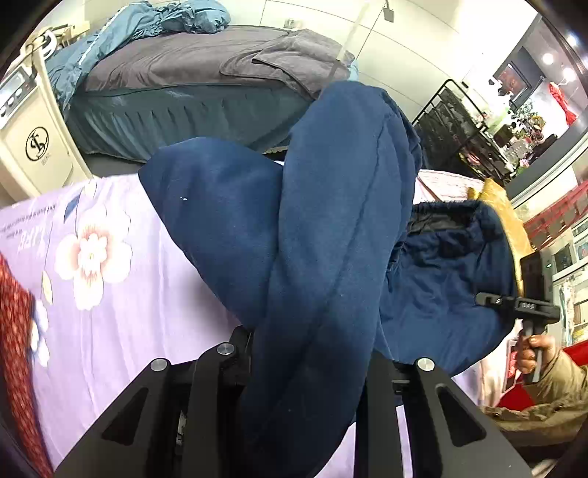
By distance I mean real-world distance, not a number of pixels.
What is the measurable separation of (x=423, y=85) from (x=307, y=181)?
132.7 cm

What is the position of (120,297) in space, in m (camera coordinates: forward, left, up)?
(0.279, 0.280, -0.081)

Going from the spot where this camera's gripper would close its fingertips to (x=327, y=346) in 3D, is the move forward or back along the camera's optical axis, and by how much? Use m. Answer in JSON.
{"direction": "back", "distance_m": 0.064}

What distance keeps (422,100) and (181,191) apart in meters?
1.36

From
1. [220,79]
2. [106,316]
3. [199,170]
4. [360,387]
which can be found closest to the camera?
[360,387]

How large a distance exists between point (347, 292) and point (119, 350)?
366 mm

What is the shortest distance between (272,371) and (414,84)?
1381 millimetres

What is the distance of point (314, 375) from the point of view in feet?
0.21

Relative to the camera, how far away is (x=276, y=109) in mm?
627

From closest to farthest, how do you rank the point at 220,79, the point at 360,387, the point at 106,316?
1. the point at 360,387
2. the point at 106,316
3. the point at 220,79

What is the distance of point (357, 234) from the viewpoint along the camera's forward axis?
80 millimetres

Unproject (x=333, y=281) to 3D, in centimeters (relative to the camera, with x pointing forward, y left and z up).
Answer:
(7.2, -1.3, -1.1)

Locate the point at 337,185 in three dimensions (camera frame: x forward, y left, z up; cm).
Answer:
(8.4, -1.7, 2.4)

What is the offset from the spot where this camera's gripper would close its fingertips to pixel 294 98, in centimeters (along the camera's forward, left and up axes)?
(46.3, -0.1, 49.5)

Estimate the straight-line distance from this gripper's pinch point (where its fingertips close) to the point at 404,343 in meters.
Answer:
0.18

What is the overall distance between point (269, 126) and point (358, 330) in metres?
0.77

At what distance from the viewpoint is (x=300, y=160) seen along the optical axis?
0.287 ft

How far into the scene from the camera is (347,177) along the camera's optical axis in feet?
0.28

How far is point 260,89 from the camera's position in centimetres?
56.9

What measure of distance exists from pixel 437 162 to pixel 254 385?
3.535 feet

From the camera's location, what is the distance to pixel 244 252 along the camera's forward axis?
0.09 meters

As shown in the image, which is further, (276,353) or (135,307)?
(135,307)

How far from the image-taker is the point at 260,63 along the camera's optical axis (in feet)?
1.81

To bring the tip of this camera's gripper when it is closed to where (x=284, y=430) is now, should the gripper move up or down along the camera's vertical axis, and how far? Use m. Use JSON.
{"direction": "down", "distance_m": 0.029}

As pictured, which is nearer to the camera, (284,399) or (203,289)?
(284,399)

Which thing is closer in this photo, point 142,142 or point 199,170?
point 199,170

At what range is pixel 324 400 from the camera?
0.201 feet
